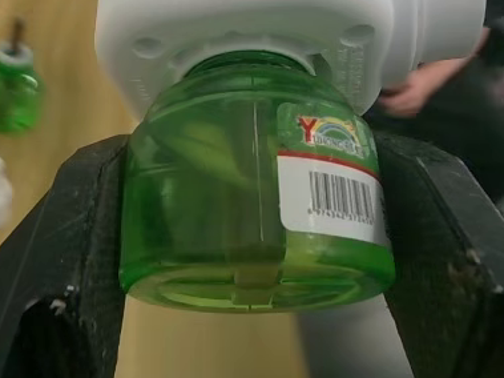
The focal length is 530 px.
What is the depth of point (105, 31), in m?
0.088
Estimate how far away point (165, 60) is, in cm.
9.1
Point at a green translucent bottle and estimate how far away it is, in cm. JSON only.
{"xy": [254, 202], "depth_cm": 6.5}
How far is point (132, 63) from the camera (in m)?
0.092
